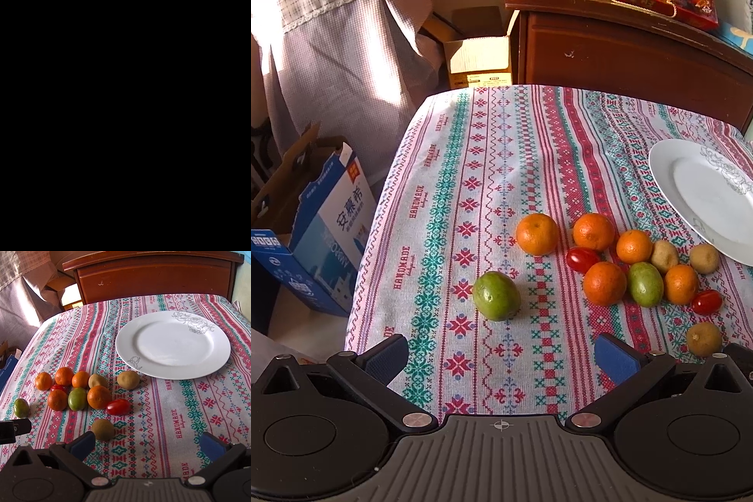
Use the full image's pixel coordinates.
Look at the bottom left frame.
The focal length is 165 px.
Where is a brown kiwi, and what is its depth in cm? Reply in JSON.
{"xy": [102, 429], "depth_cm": 17.7}
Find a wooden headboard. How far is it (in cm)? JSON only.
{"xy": [155, 276], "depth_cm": 36.4}
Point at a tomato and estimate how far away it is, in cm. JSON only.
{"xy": [118, 407], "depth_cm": 19.9}
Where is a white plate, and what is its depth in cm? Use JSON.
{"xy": [220, 361], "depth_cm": 23.7}
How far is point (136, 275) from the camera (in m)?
0.361
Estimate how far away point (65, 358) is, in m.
0.295
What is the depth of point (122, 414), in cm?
20.4
